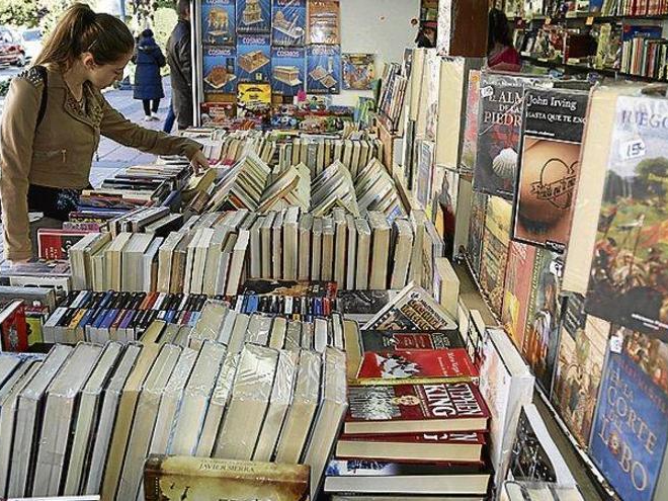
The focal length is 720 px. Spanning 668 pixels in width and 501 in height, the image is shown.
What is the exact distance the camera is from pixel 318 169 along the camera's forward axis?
396cm

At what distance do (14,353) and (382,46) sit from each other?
4790 mm

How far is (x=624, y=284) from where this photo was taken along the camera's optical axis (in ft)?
2.67

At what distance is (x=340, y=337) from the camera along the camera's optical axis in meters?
1.63

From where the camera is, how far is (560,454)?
105cm

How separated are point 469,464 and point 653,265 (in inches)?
23.9

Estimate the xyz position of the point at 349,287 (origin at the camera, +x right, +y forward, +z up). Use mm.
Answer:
(47, 2198, -114)

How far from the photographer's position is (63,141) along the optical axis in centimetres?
232

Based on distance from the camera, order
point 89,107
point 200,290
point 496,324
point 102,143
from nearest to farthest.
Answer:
1. point 496,324
2. point 200,290
3. point 89,107
4. point 102,143

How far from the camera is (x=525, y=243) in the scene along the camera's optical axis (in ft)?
3.79

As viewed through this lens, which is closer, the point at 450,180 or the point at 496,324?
the point at 496,324

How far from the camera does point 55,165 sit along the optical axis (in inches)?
92.9

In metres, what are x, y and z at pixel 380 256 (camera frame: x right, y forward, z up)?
(0.14, 2.17, -0.02)

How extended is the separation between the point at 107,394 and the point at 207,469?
23cm

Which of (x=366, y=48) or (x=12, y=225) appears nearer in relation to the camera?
(x=12, y=225)

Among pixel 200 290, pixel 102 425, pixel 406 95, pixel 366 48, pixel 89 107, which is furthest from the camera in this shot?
pixel 366 48

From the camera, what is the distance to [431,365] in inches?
58.3

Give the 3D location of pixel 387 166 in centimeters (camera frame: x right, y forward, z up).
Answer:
(27, 370, 43)

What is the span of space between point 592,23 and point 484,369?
18.3ft

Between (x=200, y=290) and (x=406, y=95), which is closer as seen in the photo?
(x=200, y=290)

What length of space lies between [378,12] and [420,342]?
15.0 ft

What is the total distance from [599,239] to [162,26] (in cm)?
1019

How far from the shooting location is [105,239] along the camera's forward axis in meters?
2.06
